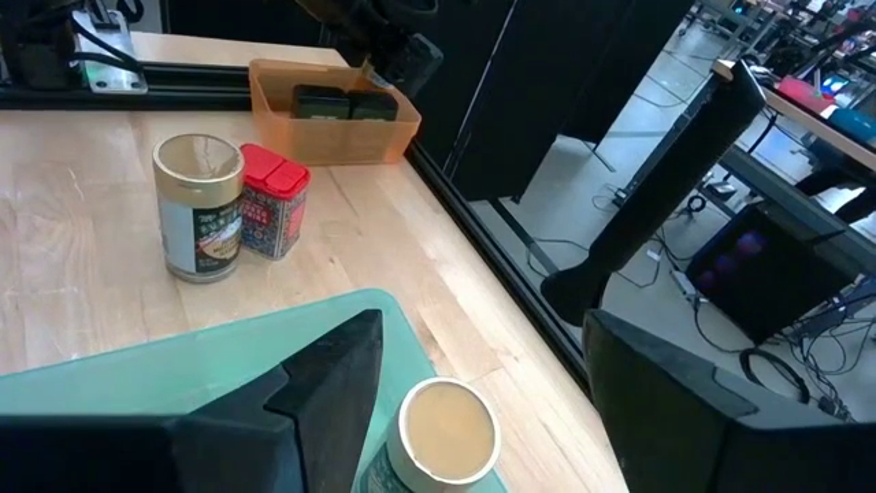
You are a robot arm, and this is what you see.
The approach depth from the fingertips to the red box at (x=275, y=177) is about 10.6 inches.
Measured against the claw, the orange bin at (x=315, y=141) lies left.
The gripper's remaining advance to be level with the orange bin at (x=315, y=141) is 16.2 inches.
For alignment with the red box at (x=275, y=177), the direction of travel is left.
